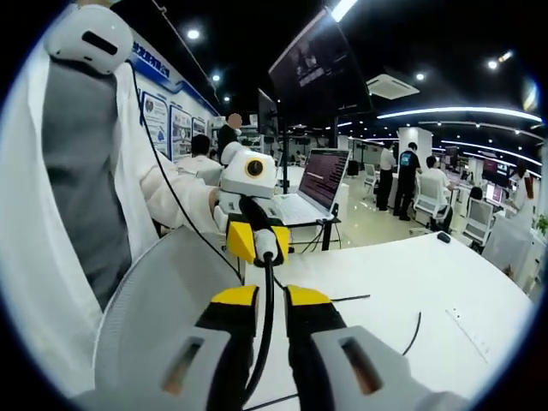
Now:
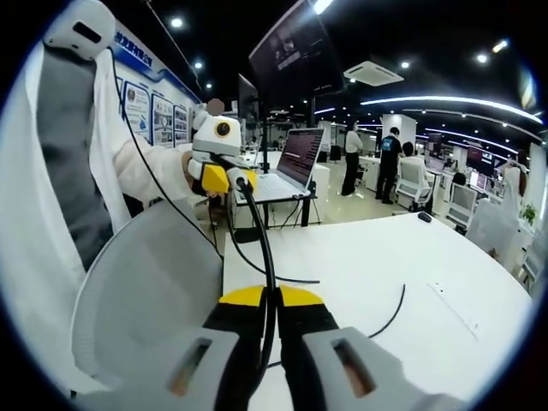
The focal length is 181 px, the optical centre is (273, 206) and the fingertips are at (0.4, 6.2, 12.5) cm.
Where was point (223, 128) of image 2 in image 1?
[254, 166]
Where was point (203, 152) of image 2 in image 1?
[232, 194]
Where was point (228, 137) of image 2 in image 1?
[260, 177]
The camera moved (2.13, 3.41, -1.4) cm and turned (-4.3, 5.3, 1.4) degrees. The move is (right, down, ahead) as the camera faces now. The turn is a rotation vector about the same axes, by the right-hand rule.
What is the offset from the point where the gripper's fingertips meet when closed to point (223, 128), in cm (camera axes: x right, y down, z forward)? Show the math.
Same point in image 1: (254, 166)
Lens distortion: too large to triangulate
Estimated depth ~ 26.0 cm
Right of the camera ~ -8.0 cm
Down from the camera ~ -12.5 cm
Offset = (right, down, depth) - fingertips = (-8.0, -12.5, 26.0) - (0.4, 6.2, 12.5) = (-8.4, -18.7, 13.5) cm
Between the fingers? no
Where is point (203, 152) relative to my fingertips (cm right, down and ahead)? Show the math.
Same point in image 1: (232, 194)
Lens distortion: too large to triangulate
Estimated depth ~ 26.0 cm
Right of the camera ~ -11.0 cm
Down from the camera ~ -8.4 cm
Offset = (right, down, depth) - fingertips = (-11.0, -8.4, 26.0) - (0.4, 6.2, 12.5) = (-11.4, -14.6, 13.5) cm
Between the fingers? no
